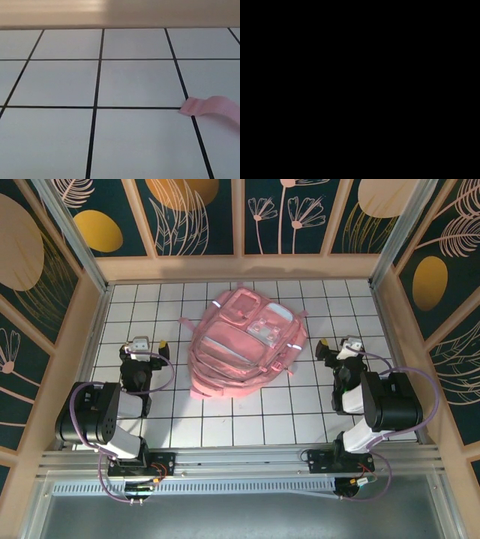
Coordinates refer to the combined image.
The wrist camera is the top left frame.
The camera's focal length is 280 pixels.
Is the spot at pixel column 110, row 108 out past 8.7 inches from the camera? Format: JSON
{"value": true}
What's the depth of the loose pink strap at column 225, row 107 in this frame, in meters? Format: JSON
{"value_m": 0.280}
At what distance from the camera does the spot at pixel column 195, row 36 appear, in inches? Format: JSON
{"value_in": 17.2}
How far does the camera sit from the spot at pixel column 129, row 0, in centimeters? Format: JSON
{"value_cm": 47.1}
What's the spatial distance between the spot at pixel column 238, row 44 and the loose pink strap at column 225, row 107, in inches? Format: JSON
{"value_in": 6.8}
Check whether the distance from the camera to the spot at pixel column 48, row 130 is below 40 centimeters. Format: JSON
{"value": true}
